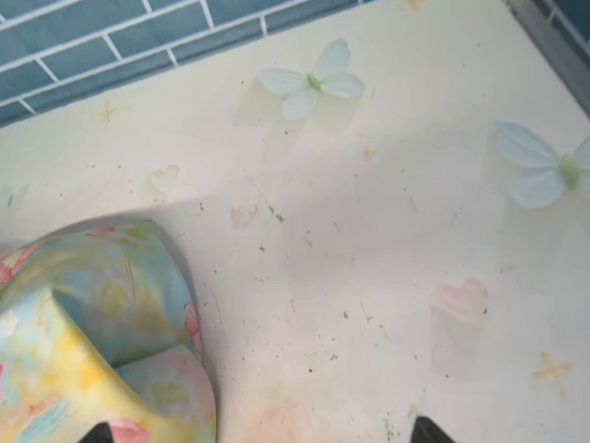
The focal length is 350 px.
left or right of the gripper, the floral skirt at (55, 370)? left
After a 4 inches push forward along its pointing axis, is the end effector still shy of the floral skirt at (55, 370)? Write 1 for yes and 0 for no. 0
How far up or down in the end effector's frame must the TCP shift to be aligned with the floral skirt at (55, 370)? 2.4 inches down
